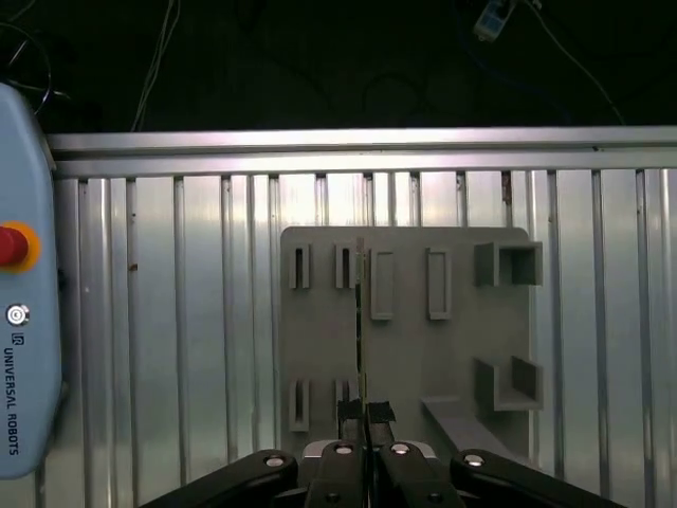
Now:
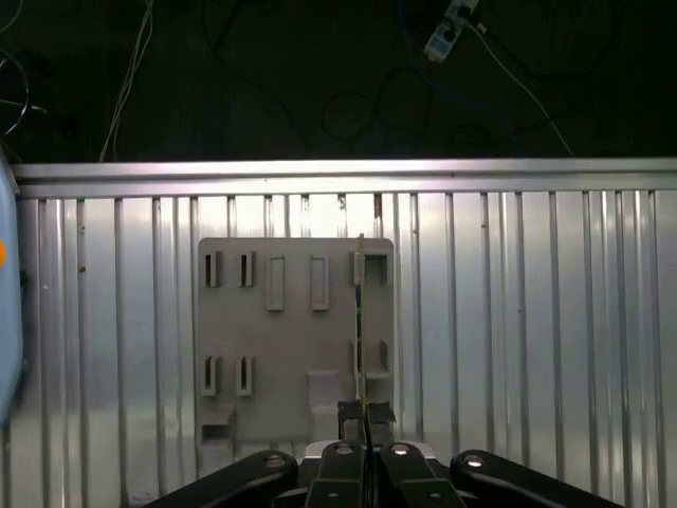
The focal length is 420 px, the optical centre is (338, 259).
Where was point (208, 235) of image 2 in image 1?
[294, 223]
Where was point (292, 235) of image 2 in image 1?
[399, 223]
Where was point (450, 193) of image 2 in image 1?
[597, 169]
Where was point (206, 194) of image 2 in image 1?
[290, 171]
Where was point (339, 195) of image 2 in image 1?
[457, 172]
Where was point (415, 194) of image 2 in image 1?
[553, 171]
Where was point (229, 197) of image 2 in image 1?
[317, 175]
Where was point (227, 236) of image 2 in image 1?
[318, 225]
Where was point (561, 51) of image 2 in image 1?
[624, 28]
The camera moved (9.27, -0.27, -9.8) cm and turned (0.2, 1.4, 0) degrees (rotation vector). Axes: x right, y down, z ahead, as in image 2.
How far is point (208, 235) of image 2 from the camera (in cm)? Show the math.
Match in image 1: (294, 223)
Lens distortion: small
Without the rotation = (294, 223) rotated by (-0.2, -1.4, 0) degrees = (284, 224)
Disparity in x = 284 - 208 = 76 px
Pixels from centre = 284 - 338 = -54 px
Depth = (focal length · move right - pixels from centre · move ahead) / disparity = (420 · 9.27 - (-54) · (-9.8)) / 76 = (3893.4 - 529.2) / 76 = 3364.2 / 76 = 44.3 cm
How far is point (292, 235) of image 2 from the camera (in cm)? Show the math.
Match in image 1: (399, 223)
Lens distortion: small
Without the rotation = (399, 223) rotated by (-0.2, -1.4, 0) degrees = (389, 225)
Disparity in x = 389 - 292 = 97 px
Pixels from centre = 389 - 338 = 51 px
Depth = (focal length · move right - pixels from centre · move ahead) / disparity = (420 · 9.27 - 51 · (-9.8)) / 97 = (3893.4 - (-499.8)) / 97 = 4393.2 / 97 = 45.3 cm
